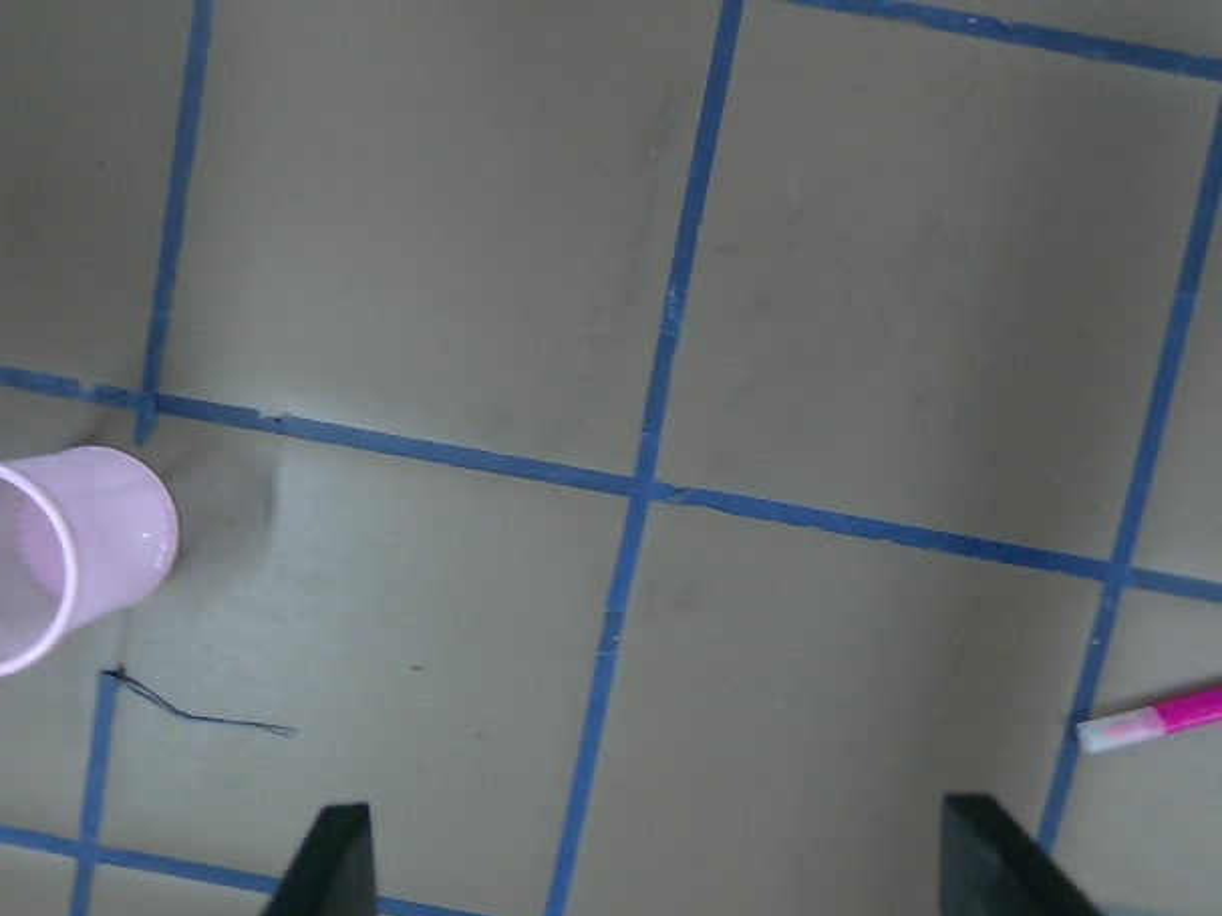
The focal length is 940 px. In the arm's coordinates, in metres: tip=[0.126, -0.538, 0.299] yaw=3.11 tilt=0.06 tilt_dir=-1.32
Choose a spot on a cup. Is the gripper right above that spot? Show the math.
Cup: at (11, 578)
Going straight down, the gripper lands at: (619, 567)
Gap right in the picture ≈ -0.289 m
Gap up in the picture ≈ 0.005 m
Picture right, in the arm's axes = (cos(yaw), sin(yaw)) = (cos(3.11), sin(3.11)) = (-1.000, 0.032)
Picture up, in the arm's axes = (-sin(yaw), cos(yaw)) = (-0.032, -1.000)
Move = gap right · picture right + gap up · picture up = -0.289 · (-1.000, 0.032) + 0.005 · (-0.032, -1.000) = (0.289, -0.014) m
New position = tip + move = (0.126, -0.538) + (0.289, -0.014) = (0.415, -0.552) m
Length of the move = √(0.289² + (-0.014)²) = 0.289 m
Lined up (within 0.02 m)? 0.289 ≥ 0.02, so no
